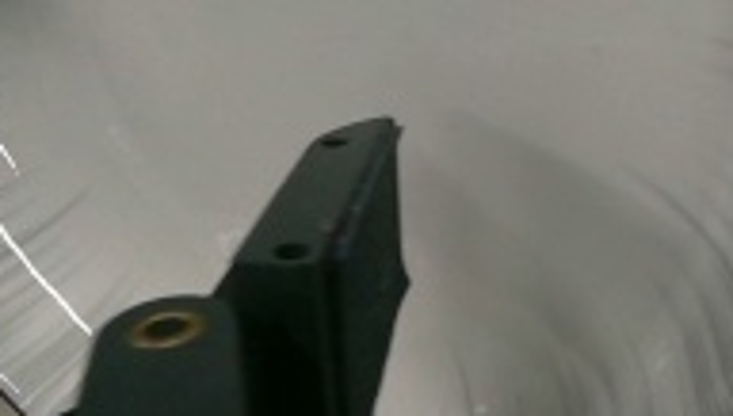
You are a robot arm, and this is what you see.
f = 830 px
Prompt: Is it the case that the spot at pixel column 135, row 177 lies farther from the camera than the spot at pixel column 547, row 280? Yes or no?
Response: yes

Prompt: How far does the spot at pixel column 586, row 253 lie from the point of view of this shot? (in centimeters) Digits only.
Response: 10.0

Prompt: Quick one: depth of the spot at pixel column 120, row 36? (in centimeters) Digits only.
Response: 15.7

Prompt: Work out how far the spot at pixel column 135, row 177 is from the spot at pixel column 658, row 318. (in centimeters) Digits only.
Response: 11.2

Prompt: Could you figure out which of the spot at pixel column 250, row 9 and the spot at pixel column 658, row 318 is farther away?
Response: spot at pixel column 250, row 9

